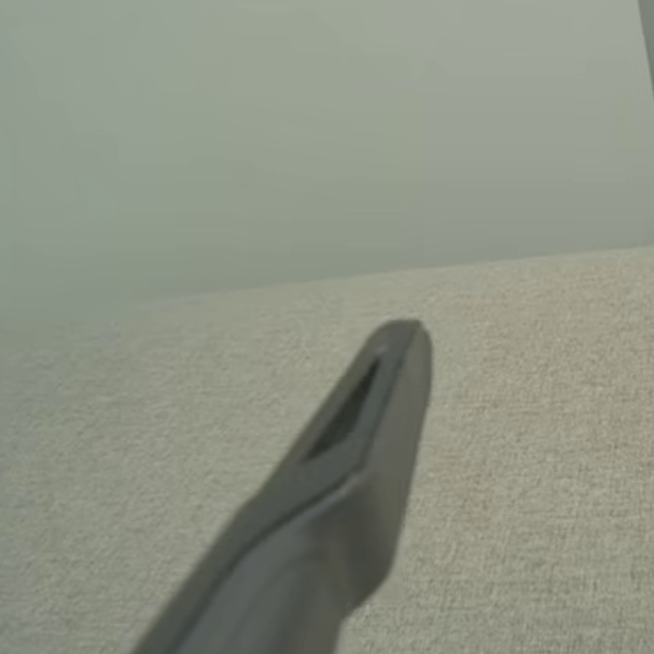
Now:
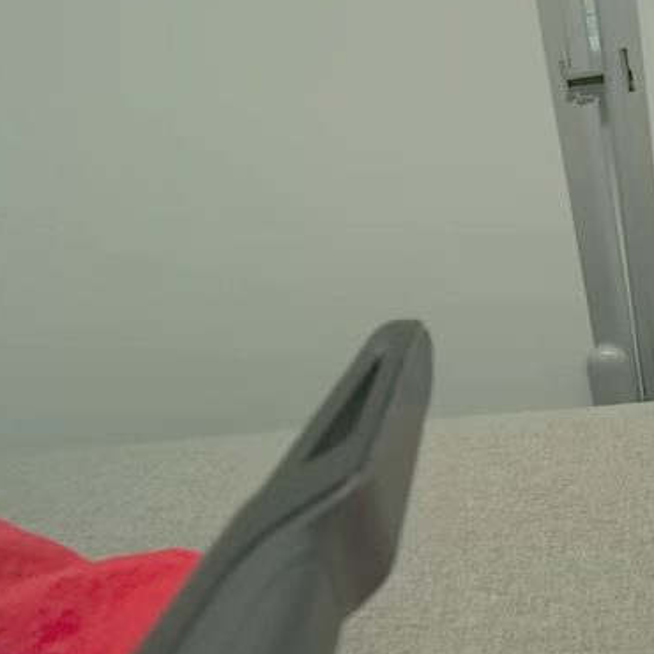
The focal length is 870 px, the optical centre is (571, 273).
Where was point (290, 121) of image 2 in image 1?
out of view
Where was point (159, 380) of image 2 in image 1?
[252, 251]
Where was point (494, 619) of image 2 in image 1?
[600, 408]
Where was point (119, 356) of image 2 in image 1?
[213, 227]
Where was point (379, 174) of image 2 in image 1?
[456, 37]
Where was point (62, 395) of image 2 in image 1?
[162, 267]
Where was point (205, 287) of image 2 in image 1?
[292, 157]
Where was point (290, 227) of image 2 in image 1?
[371, 94]
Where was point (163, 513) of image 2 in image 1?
[280, 337]
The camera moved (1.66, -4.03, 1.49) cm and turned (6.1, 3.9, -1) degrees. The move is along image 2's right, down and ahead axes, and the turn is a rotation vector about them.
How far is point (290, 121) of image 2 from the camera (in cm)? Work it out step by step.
Same point in image 1: out of view, so can't triangulate
Depth by eye ≈ 72.8 cm
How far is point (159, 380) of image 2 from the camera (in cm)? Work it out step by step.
Same point in image 1: (252, 251)
Lens distortion: small
Without the rotation = (252, 251) rotated by (-6.1, -3.9, 1) degrees = (182, 338)
Parallax in y = 338 − 380 = -42 px
Pixels from centre = 338 − 273 = 65 px
Depth = (focal length × move down − pixels from centre × move ahead) / parallax = (870 × (-4.03) − 65 × 1.49) / (-42) = (-3506.1 − 96.85) / (-42) = -3602.95 / (-42) = 85.8 cm
